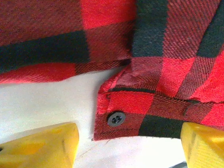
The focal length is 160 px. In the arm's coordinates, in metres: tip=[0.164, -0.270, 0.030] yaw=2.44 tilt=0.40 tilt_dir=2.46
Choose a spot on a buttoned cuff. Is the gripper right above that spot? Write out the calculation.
Buttoned cuff: pixel (130, 117)
Spot straight below the gripper: (123, 120)
Offset right in the picture: about 0.005 m
Offset up in the picture: about 0.000 m
Picture right, in the arm's axes = (cos(yaw), sin(yaw)) = (cos(2.44), sin(2.44)) = (-0.764, 0.645)
Picture up, in the arm's axes = (-sin(yaw), cos(yaw)) = (-0.645, -0.764)
Move = offset right * picture right + offset up * picture up = 0.005 * (-0.764, 0.645) + 0.000 * (-0.645, -0.764) = (-0.004, 0.003) m
Goal = tip + move = (0.164, -0.270) + (-0.004, 0.003) = (0.160, -0.267) m
Distance to move = sqrt((-0.004)^2 + 0.003^2) = 0.005 m
Lined up (within 0.02 m)? 0.005 < 0.02, so yes
